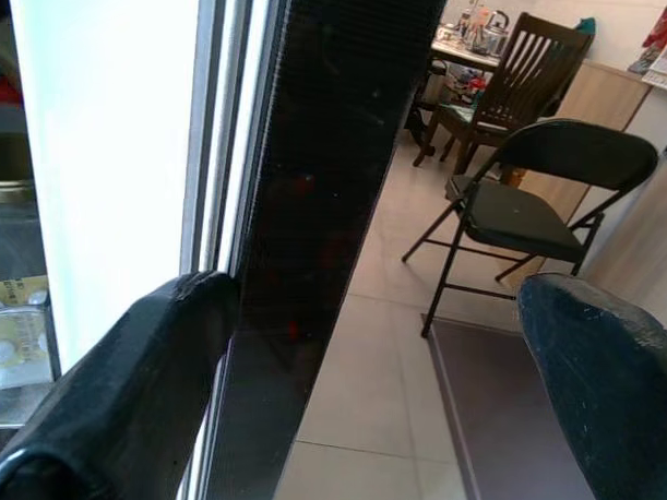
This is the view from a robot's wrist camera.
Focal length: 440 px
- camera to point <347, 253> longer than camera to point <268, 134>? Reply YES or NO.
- YES.
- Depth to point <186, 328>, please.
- It's roughly 7.2cm from the lens.
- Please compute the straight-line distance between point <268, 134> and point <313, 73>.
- It comes to 1.4cm.
